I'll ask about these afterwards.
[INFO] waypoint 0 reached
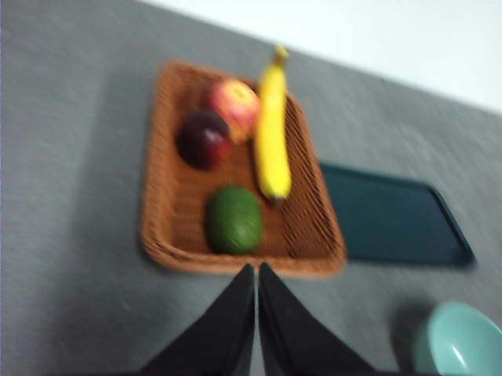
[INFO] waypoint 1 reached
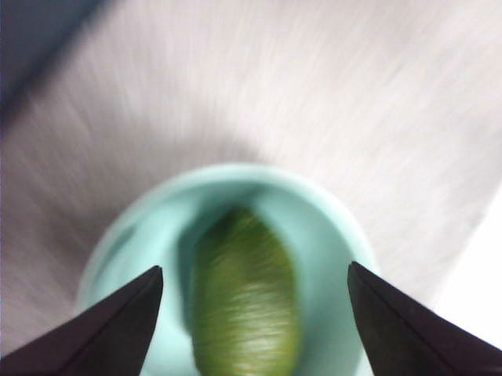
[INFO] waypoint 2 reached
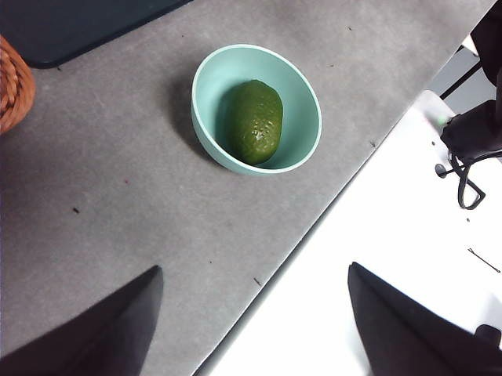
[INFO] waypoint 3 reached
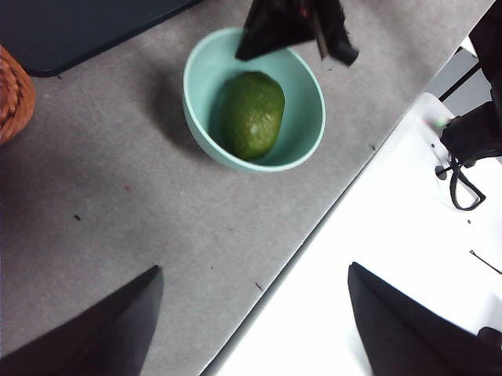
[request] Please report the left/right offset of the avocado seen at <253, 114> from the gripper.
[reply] Left: 0.4 cm
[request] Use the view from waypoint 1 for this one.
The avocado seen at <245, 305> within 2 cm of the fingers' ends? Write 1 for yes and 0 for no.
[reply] 0
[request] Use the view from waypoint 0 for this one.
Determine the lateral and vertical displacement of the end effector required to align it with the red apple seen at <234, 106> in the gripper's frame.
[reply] Left: 2.8 cm / up: 1.5 cm
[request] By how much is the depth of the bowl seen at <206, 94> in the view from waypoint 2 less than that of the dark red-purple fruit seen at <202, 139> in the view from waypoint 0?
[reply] 5.7 cm
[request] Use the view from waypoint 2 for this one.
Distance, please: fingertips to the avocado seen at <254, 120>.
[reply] 20.1 cm
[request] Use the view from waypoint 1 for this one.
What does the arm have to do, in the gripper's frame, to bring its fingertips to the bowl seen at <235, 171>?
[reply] Left: 1.0 cm / up: 2.6 cm / forward: 3.6 cm
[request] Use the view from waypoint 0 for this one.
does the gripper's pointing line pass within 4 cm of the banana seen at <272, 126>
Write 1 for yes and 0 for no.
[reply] 1
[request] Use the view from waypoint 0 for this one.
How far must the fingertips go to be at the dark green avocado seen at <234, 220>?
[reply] 20.8 cm
